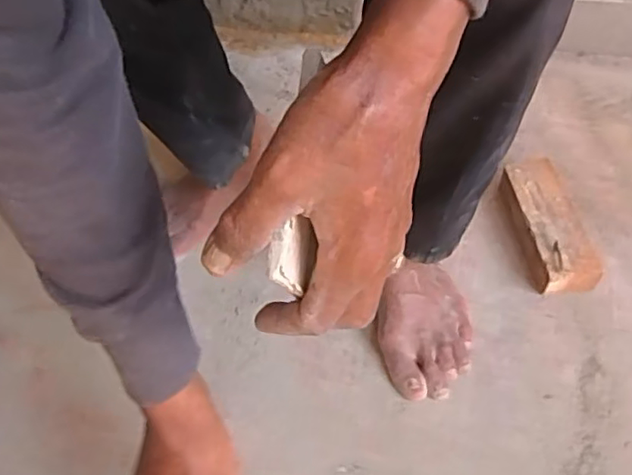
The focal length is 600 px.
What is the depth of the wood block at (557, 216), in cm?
69.2
